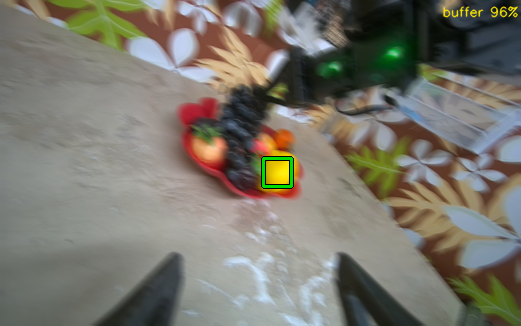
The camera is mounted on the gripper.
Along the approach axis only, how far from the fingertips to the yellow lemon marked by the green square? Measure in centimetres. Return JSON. {"answer_cm": 20.4}
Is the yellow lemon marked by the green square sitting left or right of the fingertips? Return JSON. {"answer": "right"}
